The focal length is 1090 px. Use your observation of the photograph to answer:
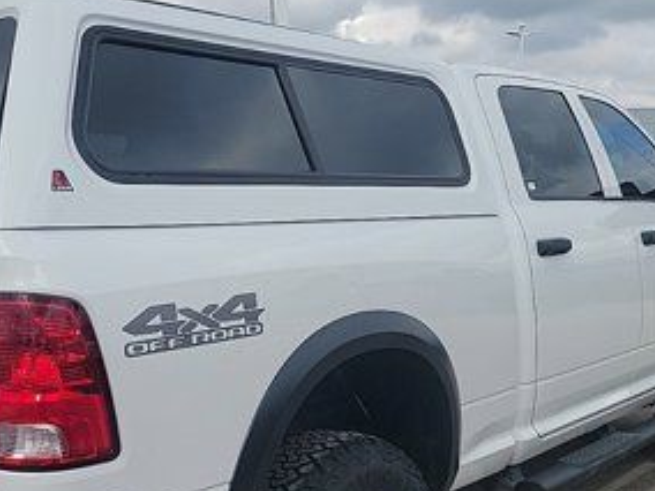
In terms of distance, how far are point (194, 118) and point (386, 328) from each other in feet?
2.68

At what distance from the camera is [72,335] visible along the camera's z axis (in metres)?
2.24

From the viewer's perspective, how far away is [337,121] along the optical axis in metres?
3.44

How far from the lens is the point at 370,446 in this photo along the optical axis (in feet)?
9.98

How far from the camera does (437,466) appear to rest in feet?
11.7

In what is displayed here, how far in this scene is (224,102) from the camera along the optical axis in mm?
3017

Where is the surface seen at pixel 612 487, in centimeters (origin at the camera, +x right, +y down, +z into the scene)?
(139, 120, 549)

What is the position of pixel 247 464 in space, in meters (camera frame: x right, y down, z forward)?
(-0.20, 0.54, 2.65)

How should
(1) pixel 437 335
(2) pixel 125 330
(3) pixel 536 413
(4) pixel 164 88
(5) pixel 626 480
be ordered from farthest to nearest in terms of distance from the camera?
(5) pixel 626 480, (3) pixel 536 413, (1) pixel 437 335, (4) pixel 164 88, (2) pixel 125 330

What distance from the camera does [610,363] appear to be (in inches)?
180

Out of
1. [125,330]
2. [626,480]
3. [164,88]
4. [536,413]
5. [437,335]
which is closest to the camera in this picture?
[125,330]

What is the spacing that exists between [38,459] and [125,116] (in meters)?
0.91

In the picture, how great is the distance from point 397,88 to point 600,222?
1.23 m

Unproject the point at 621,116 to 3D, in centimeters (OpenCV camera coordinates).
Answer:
(135, -59, 526)

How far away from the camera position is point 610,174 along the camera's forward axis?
486cm

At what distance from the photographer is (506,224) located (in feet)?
12.9

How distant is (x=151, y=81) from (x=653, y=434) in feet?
9.27

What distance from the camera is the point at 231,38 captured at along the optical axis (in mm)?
3108

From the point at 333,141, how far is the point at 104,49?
896 mm

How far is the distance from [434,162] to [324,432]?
1152mm

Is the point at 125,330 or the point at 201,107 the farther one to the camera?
the point at 201,107

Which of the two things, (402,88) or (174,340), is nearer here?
(174,340)

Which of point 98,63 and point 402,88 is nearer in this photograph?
point 98,63
